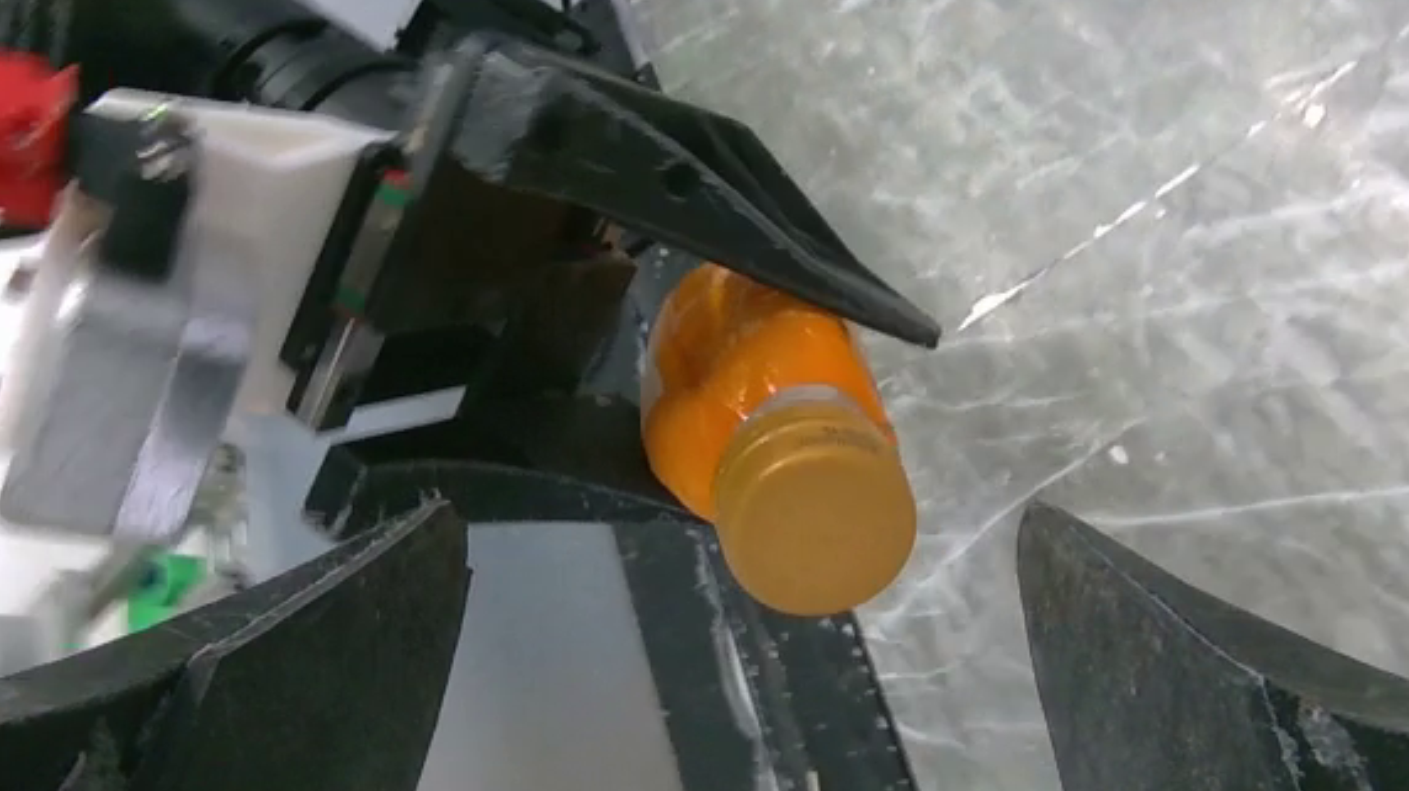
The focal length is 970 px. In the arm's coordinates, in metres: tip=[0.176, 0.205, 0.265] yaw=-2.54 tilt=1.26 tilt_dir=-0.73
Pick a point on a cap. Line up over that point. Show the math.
Cap: at (816, 511)
Going straight down, the gripper lands at: (915, 562)
Error right in the picture ≈ -0.012 m
Error up in the picture ≈ 0.008 m
Picture right, in the arm's axes = (cos(yaw), sin(yaw)) = (cos(-2.54), sin(-2.54)) = (-0.824, -0.566)
Picture up, in the arm's axes = (-sin(yaw), cos(yaw)) = (0.566, -0.824)
Move = error right * picture right + error up * picture up = -0.012 * (-0.824, -0.566) + 0.008 * (0.566, -0.824) = (0.014, 0.000) m
New position = tip + move = (0.176, 0.205) + (0.014, 0.000) = (0.190, 0.205) m
Distance to move = sqrt(0.014^2 + 0.000^2) = 0.014 m
Lined up already (within 0.02 m)? 0.014 < 0.02, so yes
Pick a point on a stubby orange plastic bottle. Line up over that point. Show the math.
Stubby orange plastic bottle: at (767, 429)
Going straight down, the gripper lands at: (915, 562)
Error right in the picture ≈ -0.021 m
Error up in the picture ≈ 0.026 m
Picture right, in the arm's axes = (cos(yaw), sin(yaw)) = (cos(-2.54), sin(-2.54)) = (-0.824, -0.566)
Picture up, in the arm's axes = (-sin(yaw), cos(yaw)) = (0.566, -0.824)
Move = error right * picture right + error up * picture up = -0.021 * (-0.824, -0.566) + 0.026 * (0.566, -0.824) = (0.032, -0.010) m
New position = tip + move = (0.176, 0.205) + (0.032, -0.010) = (0.208, 0.195) m
Distance to move = sqrt(0.032^2 + (-0.010)^2) = 0.034 m
Lined up already (within 0.02 m)? 0.034 >= 0.02, so no
